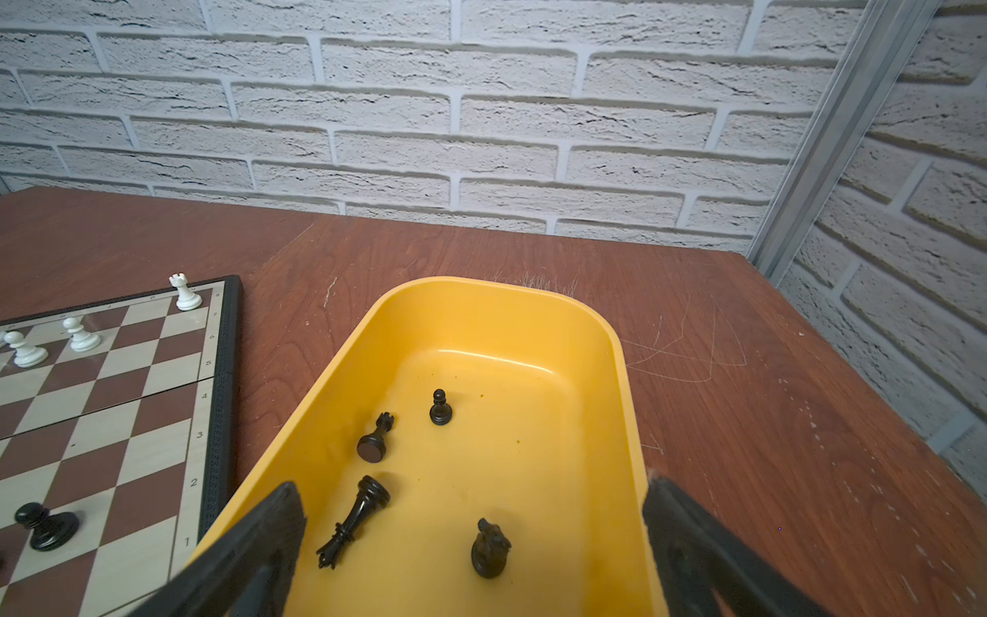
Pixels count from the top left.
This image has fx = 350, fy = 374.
Is the board at (118, 416) more or less of a hazard to an arm working on the left side of the view than to one on the right?
Answer: more
In a vertically flipped version of this photo, is the board at (118, 416) on the right or left?
Answer: left
